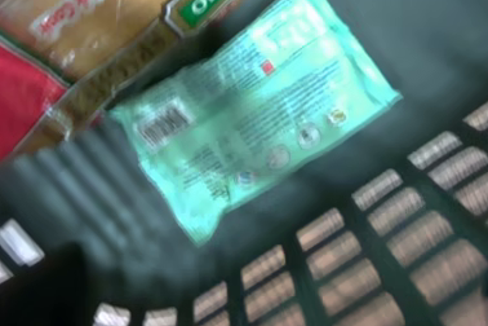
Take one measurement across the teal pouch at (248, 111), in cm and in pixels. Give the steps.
Real size ≈ 12.7 cm
Opposite edges: (152, 180), (352, 37)
Size in the image = √((352 − 152)² + (180 − 37)²) = 246 px
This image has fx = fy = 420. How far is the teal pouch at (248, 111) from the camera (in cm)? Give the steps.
Distance = focal length × real size ÷ size in the image = 420 × 12.7 ÷ 246 = 21.7 cm
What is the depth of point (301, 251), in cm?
21.3
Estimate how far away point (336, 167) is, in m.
0.240
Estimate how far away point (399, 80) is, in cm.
23.6
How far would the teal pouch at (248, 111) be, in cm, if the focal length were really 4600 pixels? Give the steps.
Distance = focal length × real size ÷ size in the image = 4600 × 12.7 ÷ 246 = 237.5 cm
